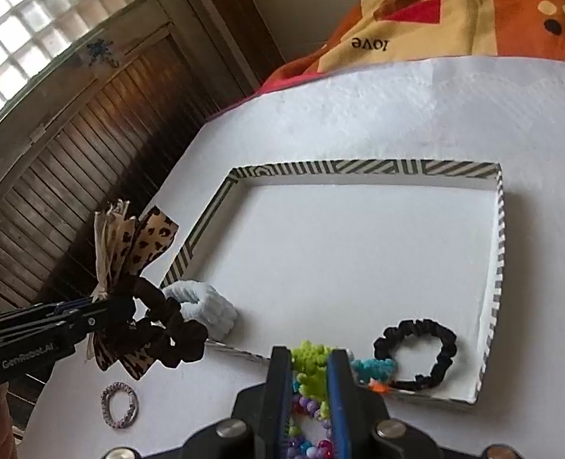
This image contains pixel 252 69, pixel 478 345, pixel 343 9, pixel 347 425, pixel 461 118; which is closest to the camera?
pixel 347 425

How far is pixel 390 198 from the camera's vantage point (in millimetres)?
371

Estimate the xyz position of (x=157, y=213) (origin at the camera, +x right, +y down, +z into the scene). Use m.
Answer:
(-0.097, -0.014, 0.266)

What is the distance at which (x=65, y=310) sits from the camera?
216 mm

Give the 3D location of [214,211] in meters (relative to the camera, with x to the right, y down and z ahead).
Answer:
(-0.086, -0.023, 0.449)

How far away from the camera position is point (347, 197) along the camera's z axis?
39.8cm

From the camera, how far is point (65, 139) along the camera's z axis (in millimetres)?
539

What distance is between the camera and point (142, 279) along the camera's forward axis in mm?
253

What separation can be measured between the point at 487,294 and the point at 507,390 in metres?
0.083

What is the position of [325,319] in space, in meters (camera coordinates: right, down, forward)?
(0.038, 0.080, 0.311)

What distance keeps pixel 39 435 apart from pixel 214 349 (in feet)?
1.083

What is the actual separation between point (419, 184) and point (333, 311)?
16.6 cm

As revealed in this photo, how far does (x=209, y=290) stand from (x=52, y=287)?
1.348ft

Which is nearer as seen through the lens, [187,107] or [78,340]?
[78,340]

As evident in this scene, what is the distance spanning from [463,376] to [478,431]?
0.045m

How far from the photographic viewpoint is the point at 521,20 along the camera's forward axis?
0.354m

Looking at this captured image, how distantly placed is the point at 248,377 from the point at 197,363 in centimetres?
6.5

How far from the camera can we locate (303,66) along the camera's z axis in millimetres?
539

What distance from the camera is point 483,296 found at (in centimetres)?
26.0

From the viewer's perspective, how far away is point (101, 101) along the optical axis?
584 mm

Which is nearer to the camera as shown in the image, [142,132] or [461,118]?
[461,118]

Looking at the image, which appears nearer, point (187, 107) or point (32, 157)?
point (32, 157)

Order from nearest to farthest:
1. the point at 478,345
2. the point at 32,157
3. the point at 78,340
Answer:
the point at 78,340 < the point at 478,345 < the point at 32,157
